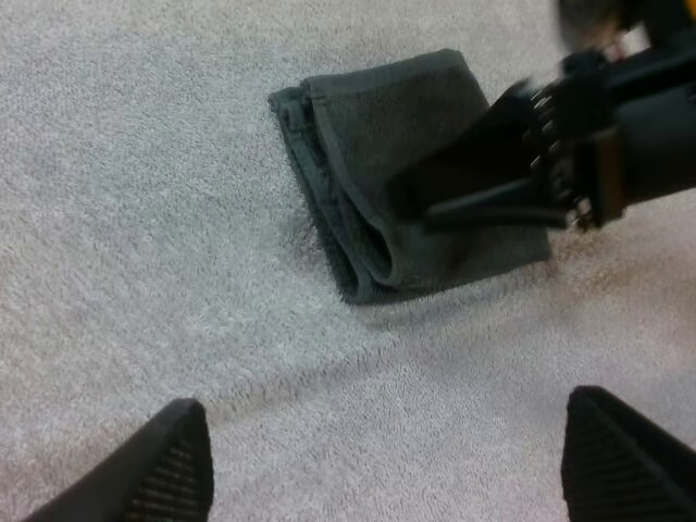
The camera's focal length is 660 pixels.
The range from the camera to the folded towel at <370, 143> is 393 mm.
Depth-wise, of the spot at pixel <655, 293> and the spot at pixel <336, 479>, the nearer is the spot at pixel <336, 479>.
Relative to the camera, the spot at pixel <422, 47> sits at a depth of 471 mm.
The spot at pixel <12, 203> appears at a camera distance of 309 mm.
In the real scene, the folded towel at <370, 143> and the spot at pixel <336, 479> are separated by 191 mm, point to point.
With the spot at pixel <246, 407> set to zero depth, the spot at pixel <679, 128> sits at -74 mm.
